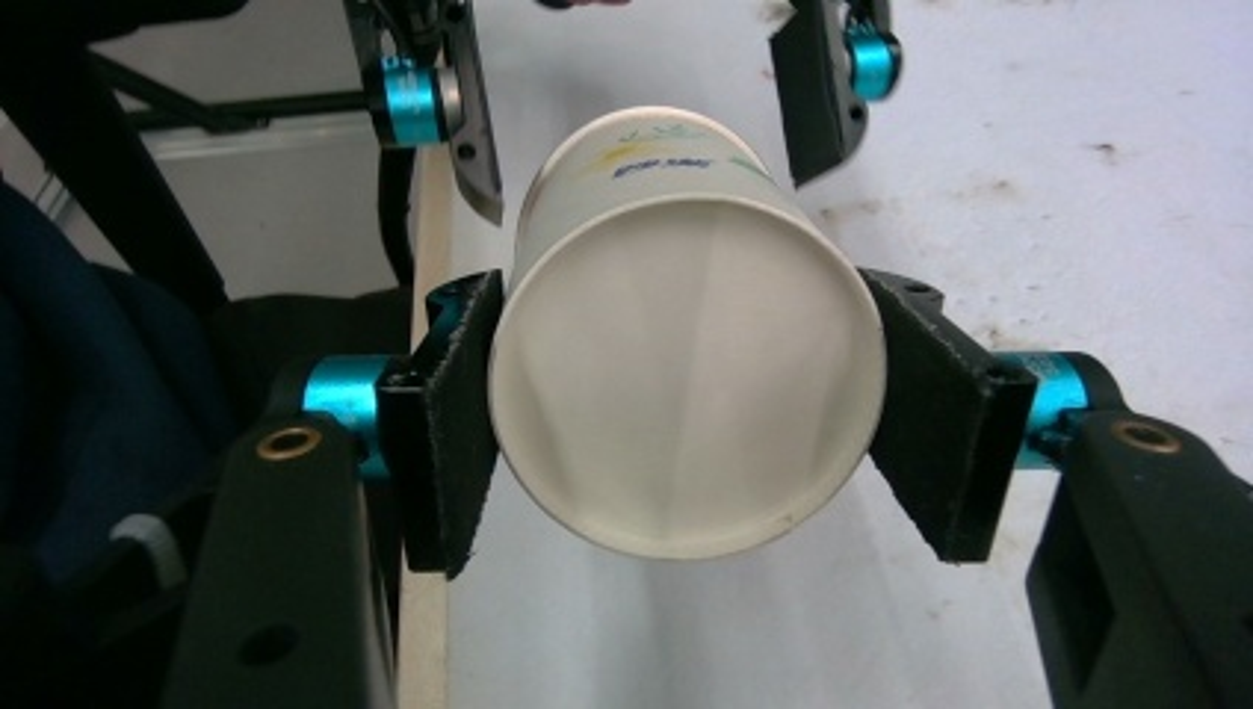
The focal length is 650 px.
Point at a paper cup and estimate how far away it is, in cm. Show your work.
Location: (690, 347)
Endpoints: (509, 300), (882, 380)
Size in the image = √((882 − 509)² + (380 − 300)²) = 381 px
Real size ≈ 5.0 cm
Depth = focal length × real size ÷ size in the image = 650 × 5.0 ÷ 381 = 8.5 cm
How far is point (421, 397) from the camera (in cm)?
7.0
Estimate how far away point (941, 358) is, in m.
0.078
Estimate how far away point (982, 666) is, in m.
0.151
